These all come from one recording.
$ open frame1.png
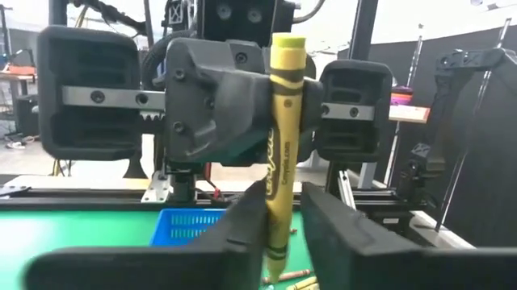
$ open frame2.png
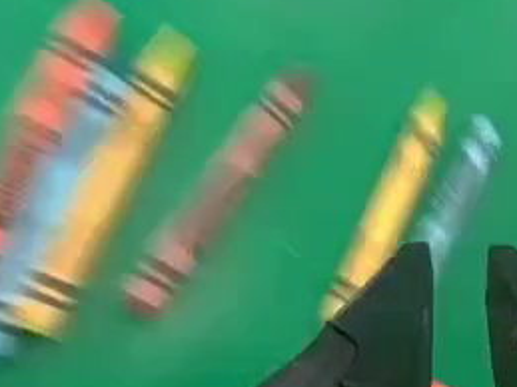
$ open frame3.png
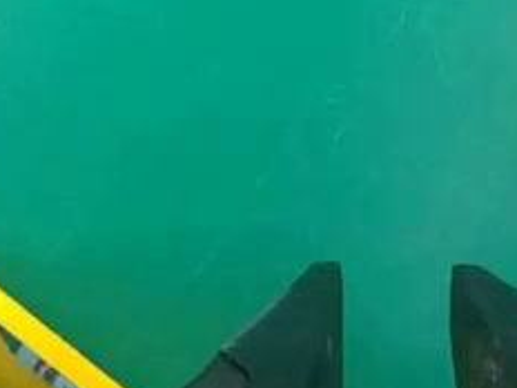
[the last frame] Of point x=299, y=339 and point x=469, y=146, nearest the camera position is point x=299, y=339.
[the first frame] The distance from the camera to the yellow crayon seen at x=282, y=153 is 8 cm.
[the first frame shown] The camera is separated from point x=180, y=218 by 46 cm.
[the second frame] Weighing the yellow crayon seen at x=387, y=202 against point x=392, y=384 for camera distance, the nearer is point x=392, y=384.
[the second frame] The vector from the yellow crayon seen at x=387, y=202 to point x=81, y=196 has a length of 9 cm.
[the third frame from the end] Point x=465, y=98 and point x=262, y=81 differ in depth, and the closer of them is point x=262, y=81.
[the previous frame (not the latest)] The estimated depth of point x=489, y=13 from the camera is 25 cm.
